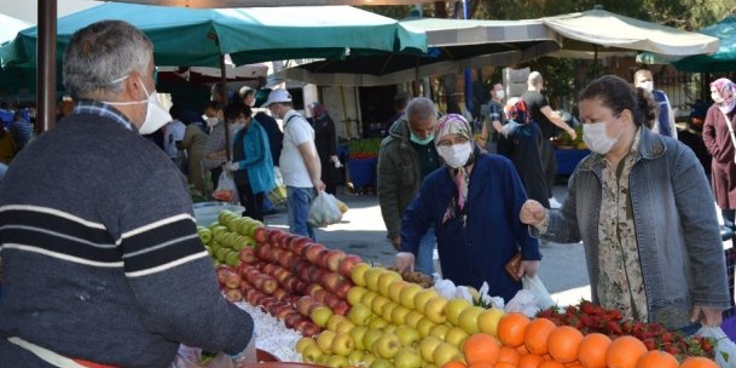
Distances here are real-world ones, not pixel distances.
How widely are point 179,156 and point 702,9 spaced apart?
1541cm

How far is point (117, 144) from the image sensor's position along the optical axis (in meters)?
2.31

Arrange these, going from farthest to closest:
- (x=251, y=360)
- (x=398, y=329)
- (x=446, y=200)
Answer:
(x=446, y=200) > (x=398, y=329) > (x=251, y=360)

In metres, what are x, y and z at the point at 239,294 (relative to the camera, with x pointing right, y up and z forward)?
(-0.71, -0.61, 5.07)

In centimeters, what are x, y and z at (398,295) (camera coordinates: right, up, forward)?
(13, -46, 381)

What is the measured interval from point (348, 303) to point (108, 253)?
2.01 m

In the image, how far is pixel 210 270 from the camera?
2371 millimetres

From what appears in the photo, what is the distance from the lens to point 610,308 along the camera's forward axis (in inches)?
156

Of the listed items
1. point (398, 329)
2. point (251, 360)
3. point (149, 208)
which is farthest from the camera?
point (398, 329)

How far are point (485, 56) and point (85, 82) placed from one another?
12311 millimetres

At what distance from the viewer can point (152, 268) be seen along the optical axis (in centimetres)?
225

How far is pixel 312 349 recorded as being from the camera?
3860mm

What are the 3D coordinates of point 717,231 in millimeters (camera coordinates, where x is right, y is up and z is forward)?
(1423, -195, 3748)

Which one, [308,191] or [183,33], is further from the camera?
[308,191]

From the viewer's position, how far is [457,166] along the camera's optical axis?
498 cm

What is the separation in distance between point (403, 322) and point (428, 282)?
1.48 feet

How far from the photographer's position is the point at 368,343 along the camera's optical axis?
3.67 metres

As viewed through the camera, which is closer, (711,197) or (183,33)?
(711,197)

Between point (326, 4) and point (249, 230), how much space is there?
4.74 feet

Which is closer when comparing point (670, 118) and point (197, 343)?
point (197, 343)

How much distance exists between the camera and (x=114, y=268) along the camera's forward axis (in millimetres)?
2310

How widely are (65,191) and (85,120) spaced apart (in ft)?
0.67

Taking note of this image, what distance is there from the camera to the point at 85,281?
7.55 feet
